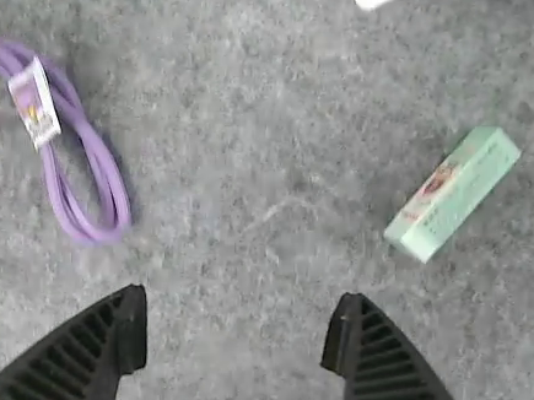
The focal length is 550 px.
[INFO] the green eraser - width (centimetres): 2.1
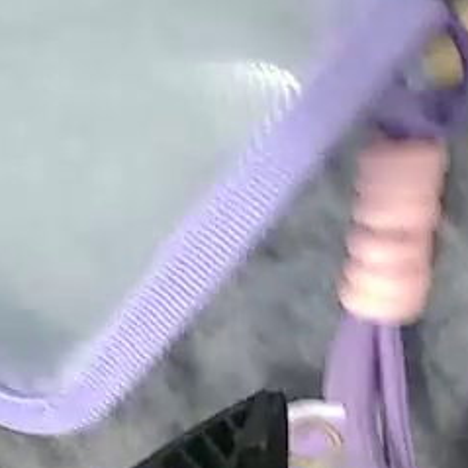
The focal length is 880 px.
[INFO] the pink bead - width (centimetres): 1.6
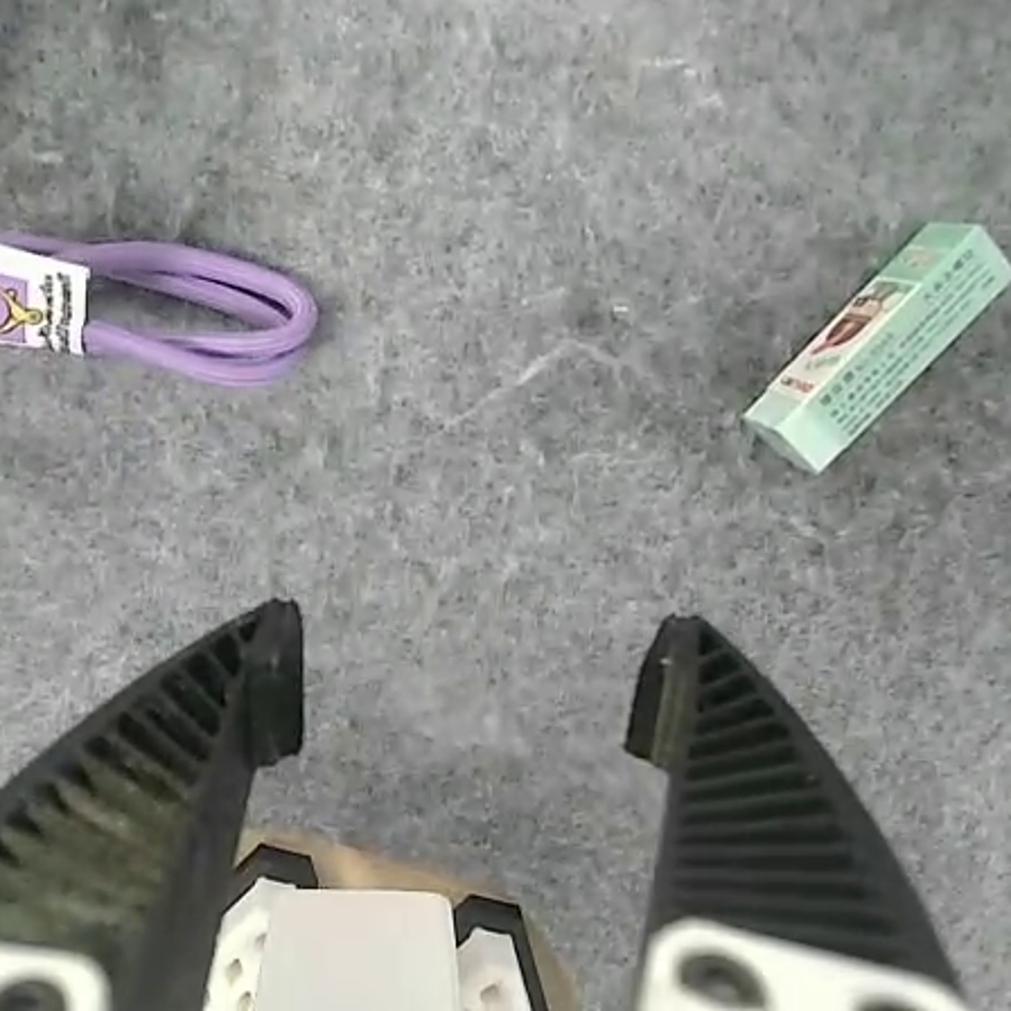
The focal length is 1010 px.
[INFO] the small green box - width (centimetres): 2.2
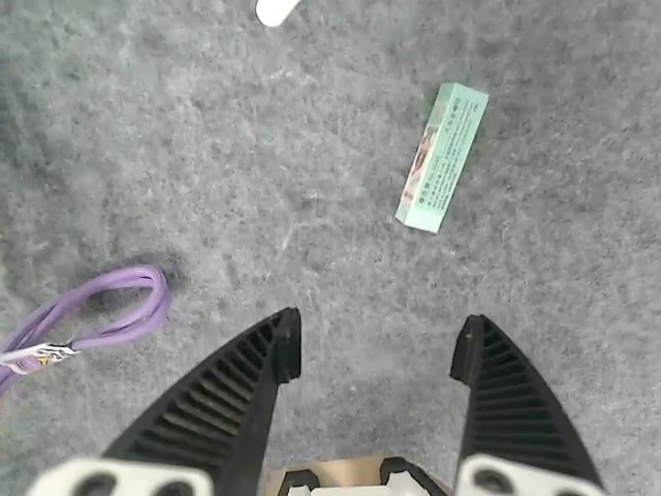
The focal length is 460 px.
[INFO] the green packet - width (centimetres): 2.1
